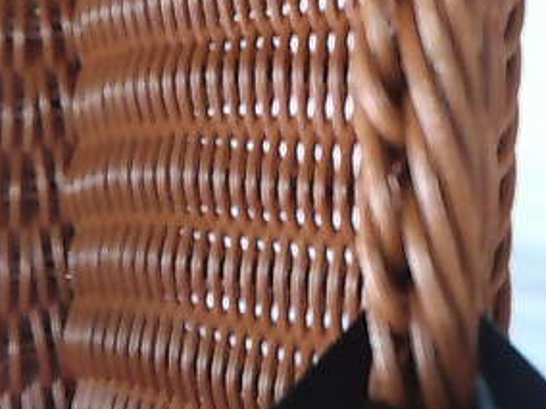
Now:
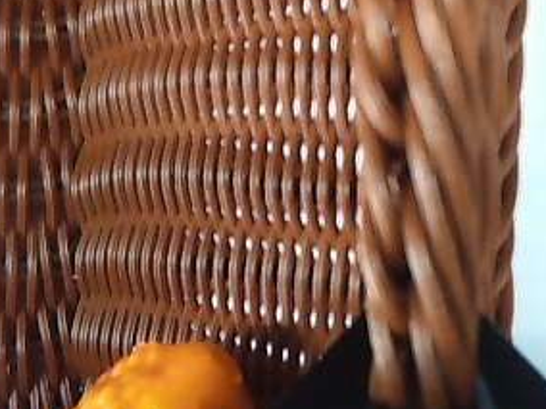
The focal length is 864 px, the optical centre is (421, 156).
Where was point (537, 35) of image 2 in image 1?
out of view
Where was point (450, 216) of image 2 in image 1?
moved
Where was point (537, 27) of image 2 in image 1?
out of view
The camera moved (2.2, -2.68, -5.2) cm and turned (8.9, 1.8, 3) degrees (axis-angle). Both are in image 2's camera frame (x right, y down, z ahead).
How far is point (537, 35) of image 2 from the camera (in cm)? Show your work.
Match in image 1: out of view, so can't triangulate
Depth ≈ 37.0 cm
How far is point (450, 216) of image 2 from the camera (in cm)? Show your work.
Match in image 1: it moved, so can't triangulate
Depth ≈ 10.5 cm
